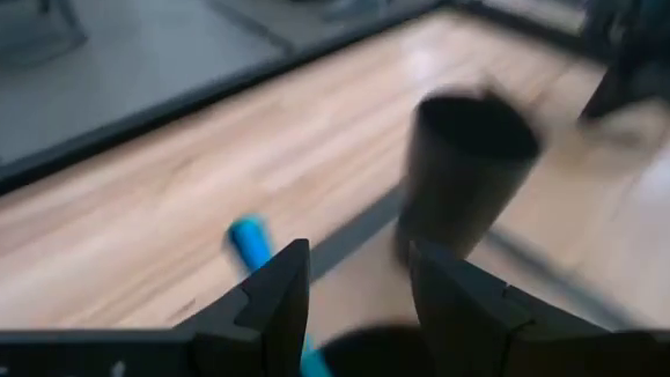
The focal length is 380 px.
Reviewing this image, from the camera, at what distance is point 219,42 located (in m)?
2.533

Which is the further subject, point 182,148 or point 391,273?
point 182,148

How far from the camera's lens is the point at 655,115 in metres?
0.494

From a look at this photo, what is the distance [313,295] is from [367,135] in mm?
205

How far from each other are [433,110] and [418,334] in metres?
0.140

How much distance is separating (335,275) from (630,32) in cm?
36.0

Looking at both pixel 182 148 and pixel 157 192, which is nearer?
pixel 157 192

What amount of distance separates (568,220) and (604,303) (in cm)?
8.5

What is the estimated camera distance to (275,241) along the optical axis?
31.3 cm

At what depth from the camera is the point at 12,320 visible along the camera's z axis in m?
0.248

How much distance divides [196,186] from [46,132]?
194.3 cm

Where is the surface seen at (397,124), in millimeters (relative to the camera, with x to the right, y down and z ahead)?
(73, -75, 441)

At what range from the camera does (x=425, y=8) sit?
0.675m

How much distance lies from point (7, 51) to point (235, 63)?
1405mm

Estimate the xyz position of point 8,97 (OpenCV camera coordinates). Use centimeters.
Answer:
(-174.3, -48.5, 195.5)

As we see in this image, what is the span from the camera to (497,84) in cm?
52.0

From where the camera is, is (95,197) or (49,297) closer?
(49,297)

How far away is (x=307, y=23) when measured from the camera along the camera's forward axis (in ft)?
9.256

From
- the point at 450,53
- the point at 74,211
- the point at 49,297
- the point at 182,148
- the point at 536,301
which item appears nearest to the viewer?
the point at 536,301

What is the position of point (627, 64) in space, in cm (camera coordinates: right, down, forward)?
(28.3, -12.0, 36.5)

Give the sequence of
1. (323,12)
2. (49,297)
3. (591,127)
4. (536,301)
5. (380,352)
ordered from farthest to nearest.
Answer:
(323,12) > (591,127) > (49,297) > (380,352) > (536,301)

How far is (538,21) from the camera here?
0.652 metres

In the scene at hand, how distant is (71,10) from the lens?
248.0 cm
